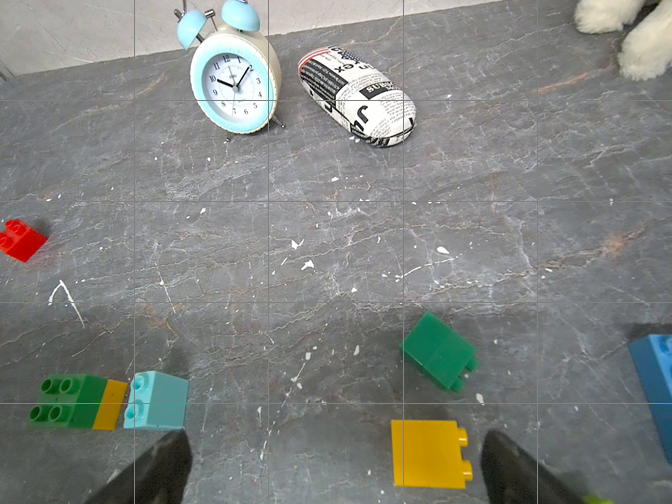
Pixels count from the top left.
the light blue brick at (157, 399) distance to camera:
199 mm
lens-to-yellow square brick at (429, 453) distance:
174 mm
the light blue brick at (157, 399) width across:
39 mm
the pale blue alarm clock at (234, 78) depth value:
297 mm
